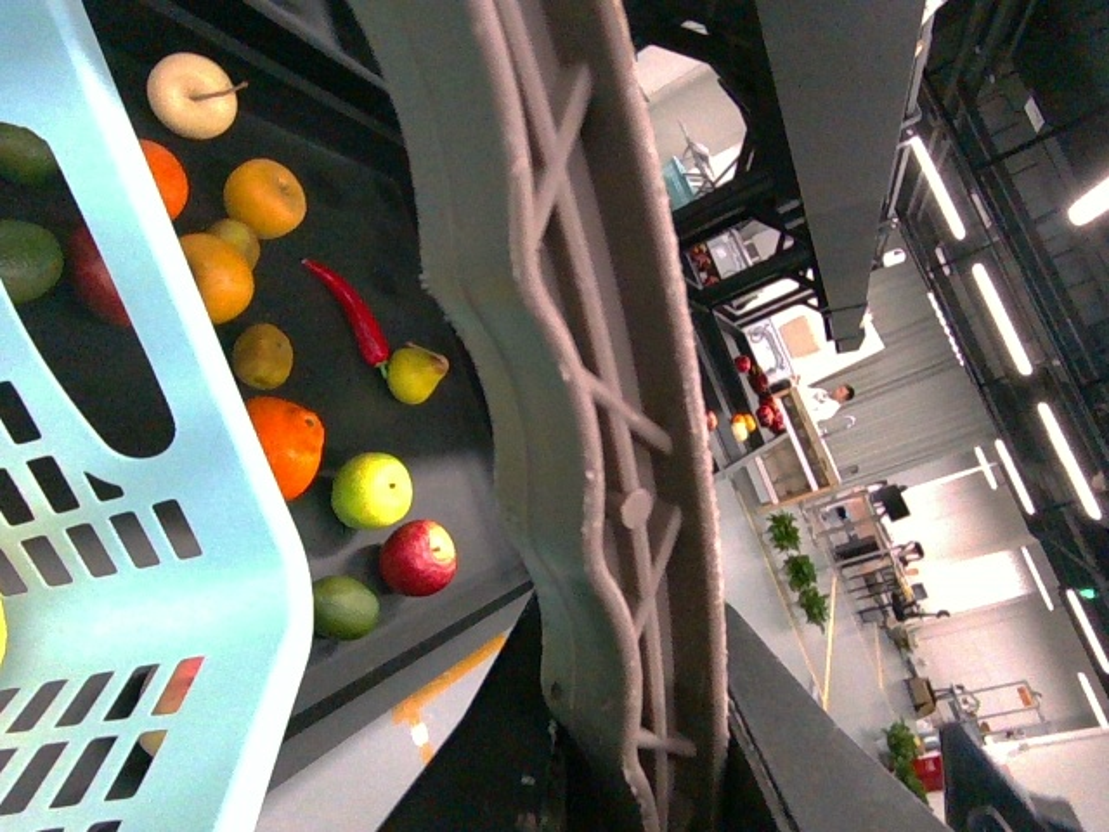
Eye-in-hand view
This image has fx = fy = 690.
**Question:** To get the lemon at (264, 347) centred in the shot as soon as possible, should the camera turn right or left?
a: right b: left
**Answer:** b

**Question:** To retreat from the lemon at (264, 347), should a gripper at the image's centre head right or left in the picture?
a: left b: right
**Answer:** b

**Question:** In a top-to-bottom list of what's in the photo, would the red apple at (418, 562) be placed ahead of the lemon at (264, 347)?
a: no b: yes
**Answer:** a

